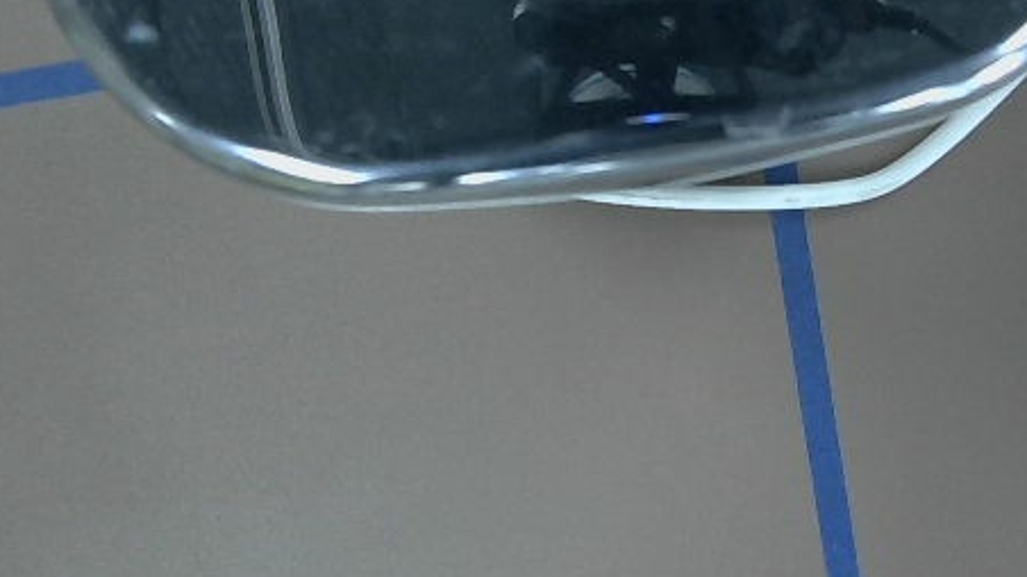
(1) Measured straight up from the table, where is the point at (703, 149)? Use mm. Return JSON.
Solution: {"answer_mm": 185}
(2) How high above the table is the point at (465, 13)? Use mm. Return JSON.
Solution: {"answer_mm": 187}
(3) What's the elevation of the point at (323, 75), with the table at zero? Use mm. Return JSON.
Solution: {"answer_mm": 187}
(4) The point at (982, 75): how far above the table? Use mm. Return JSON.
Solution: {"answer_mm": 185}
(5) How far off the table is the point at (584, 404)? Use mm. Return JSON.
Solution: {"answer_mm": 0}
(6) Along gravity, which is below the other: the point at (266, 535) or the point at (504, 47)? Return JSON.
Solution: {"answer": "point at (266, 535)"}
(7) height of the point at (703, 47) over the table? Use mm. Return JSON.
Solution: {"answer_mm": 186}
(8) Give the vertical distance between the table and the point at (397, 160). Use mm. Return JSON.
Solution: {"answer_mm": 186}
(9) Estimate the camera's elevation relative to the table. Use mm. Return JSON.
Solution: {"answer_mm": 318}
